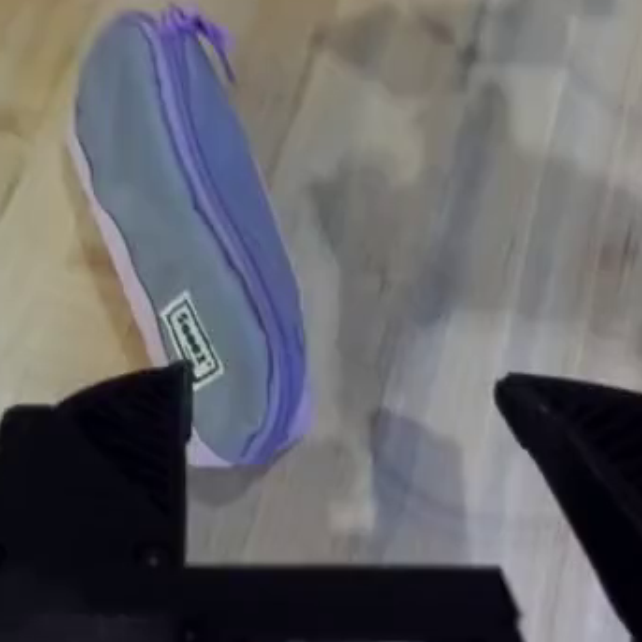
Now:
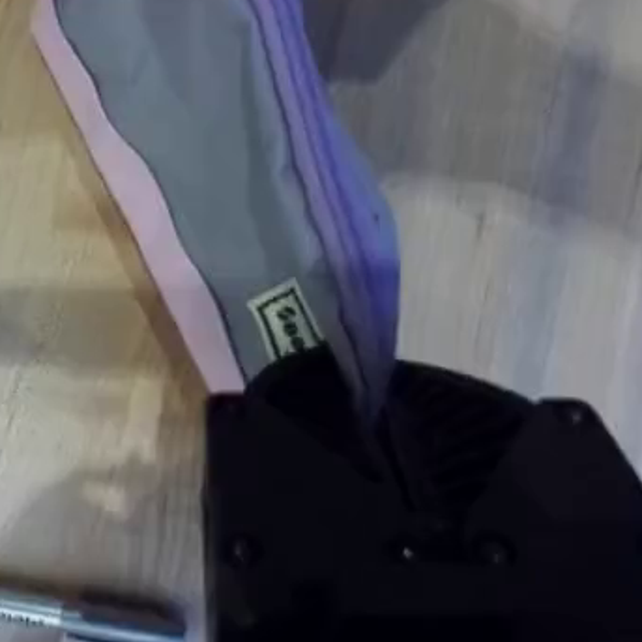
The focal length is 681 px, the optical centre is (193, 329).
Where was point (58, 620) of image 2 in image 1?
hidden
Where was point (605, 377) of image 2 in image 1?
[480, 402]
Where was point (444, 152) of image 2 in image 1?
[357, 230]
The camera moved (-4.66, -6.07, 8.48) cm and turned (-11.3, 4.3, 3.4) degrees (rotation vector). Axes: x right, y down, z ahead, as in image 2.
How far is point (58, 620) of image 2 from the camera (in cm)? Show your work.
Same point in image 1: hidden, so can't triangulate
Depth ≈ 24.1 cm
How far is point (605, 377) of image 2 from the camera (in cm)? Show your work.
Same point in image 1: (480, 402)
Lens distortion: small
Without the rotation = (480, 402) rotated by (11.3, -4.3, -3.4) degrees = (421, 252)
Parallax in x = 421 - 605 = -184 px
Pixels from centre = 421 - 193 = 228 px
Depth = (focal length · move right - pixels from centre · move ahead) / parallax = (681 · (-4.66) - 228 · 8.48) / (-184) = (-3173.46 - 1933.44) / (-184) = -5106.9 / (-184) = 27.8 cm
